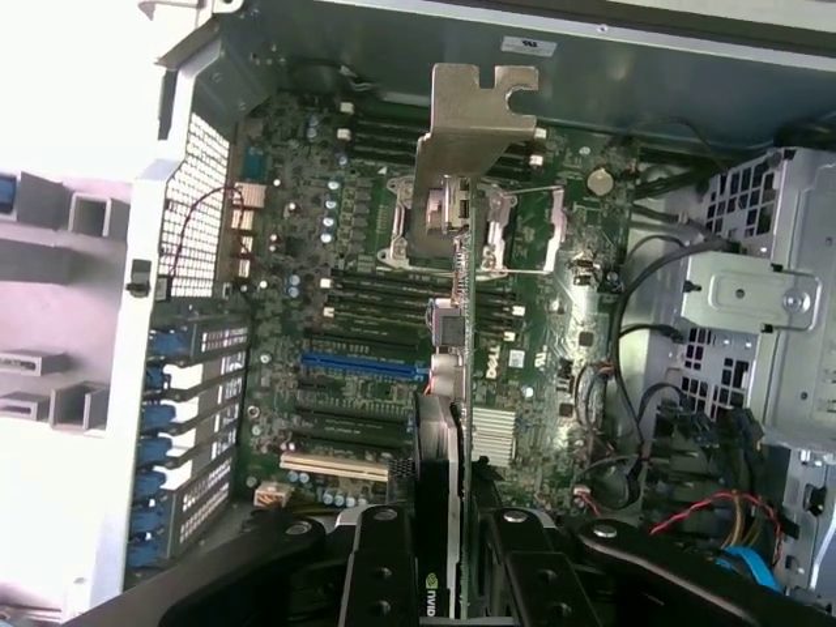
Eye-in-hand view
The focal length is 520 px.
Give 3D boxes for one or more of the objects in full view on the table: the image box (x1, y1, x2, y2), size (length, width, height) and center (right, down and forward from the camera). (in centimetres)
- grey plastic block: [48, 384, 89, 428], [3.2, 1.6, 4.2], [-27.3, 7.3, 40.7] cm

